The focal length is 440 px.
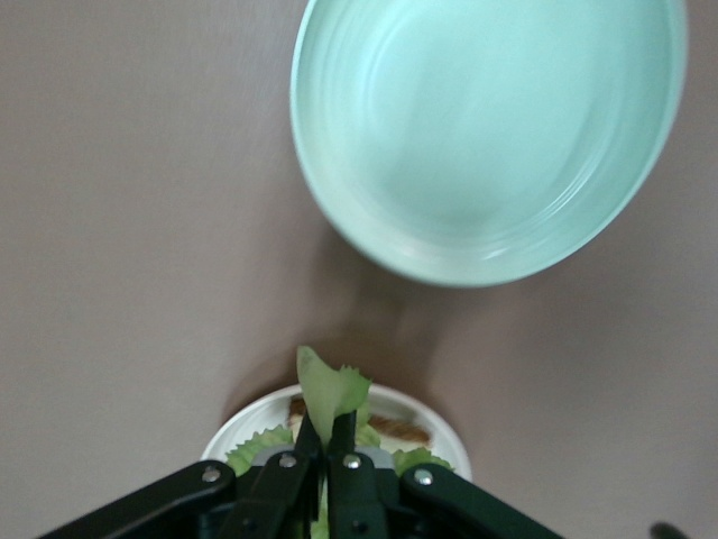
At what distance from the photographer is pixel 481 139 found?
0.25 meters

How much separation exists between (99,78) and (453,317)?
0.25 meters

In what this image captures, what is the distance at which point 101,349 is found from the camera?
0.963ft

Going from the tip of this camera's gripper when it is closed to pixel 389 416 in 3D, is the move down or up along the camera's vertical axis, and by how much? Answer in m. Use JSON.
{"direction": "down", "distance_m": 0.042}

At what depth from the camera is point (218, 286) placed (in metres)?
0.28

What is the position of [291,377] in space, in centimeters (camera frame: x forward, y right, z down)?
(30.8, -5.0, 7.5)

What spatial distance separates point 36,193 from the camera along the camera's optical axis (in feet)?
0.83

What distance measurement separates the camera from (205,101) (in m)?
0.24

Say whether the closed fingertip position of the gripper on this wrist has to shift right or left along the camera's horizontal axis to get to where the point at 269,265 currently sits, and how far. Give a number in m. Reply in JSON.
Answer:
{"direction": "left", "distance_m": 0.047}

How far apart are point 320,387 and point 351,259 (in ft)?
0.47

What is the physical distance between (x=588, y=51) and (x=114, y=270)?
0.30 metres

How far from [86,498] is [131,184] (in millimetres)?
261

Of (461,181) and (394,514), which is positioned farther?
(461,181)

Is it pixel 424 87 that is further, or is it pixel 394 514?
pixel 424 87

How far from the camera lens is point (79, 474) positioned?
333 mm

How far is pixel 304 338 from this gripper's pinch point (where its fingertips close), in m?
0.14

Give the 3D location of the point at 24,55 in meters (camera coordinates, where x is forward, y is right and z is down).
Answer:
(0.227, -0.178, -0.114)

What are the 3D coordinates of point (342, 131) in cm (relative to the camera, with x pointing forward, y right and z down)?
(23.7, -1.0, -7.6)

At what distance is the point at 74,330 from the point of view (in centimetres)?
28.7

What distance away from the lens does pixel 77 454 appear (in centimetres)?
32.5

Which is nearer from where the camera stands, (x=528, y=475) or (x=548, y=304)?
(x=548, y=304)

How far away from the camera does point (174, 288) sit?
0.915 ft

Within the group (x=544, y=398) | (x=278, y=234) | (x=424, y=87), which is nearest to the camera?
(x=424, y=87)

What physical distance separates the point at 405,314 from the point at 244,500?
205 mm

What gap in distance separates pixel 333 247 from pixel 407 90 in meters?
0.10

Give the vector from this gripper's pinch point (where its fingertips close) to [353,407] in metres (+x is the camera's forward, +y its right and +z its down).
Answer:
(-0.019, 0.008, -0.015)

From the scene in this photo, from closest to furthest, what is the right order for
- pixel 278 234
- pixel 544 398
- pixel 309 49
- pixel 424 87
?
pixel 309 49
pixel 424 87
pixel 278 234
pixel 544 398
